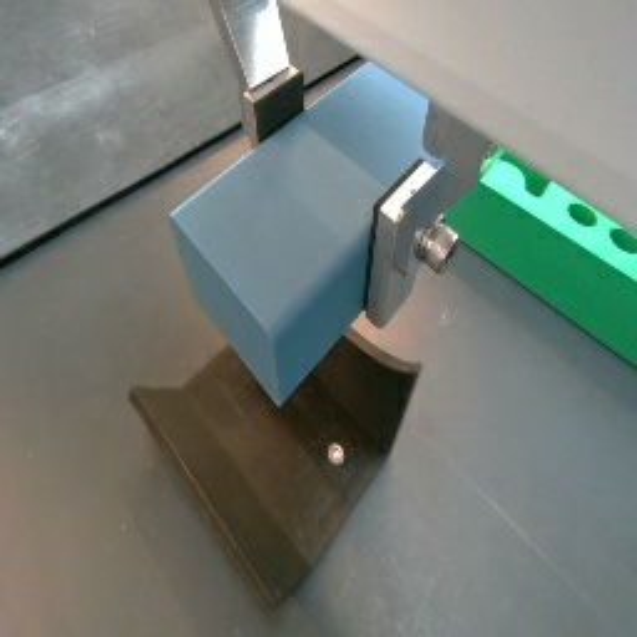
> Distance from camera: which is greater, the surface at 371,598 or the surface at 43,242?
the surface at 43,242
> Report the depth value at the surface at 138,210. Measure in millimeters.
348 millimeters
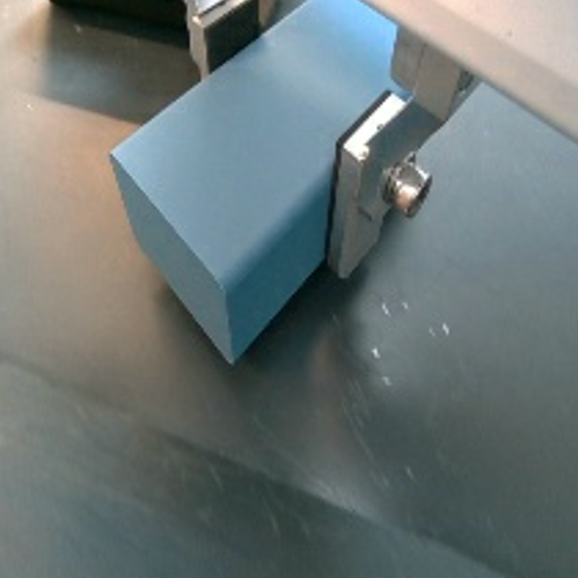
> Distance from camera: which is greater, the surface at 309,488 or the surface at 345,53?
the surface at 345,53
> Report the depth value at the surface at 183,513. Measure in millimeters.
91 millimeters
